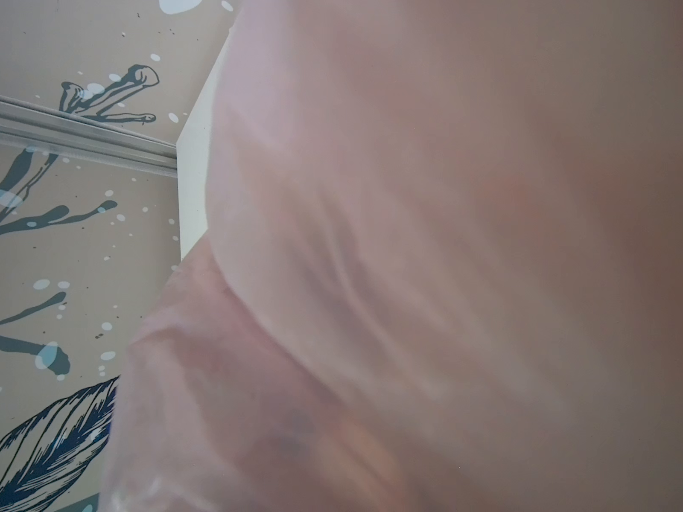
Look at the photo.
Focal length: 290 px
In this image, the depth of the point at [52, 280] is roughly 16 in.
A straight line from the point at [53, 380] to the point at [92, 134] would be 13 in long.
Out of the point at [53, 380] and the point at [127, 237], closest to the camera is the point at [53, 380].
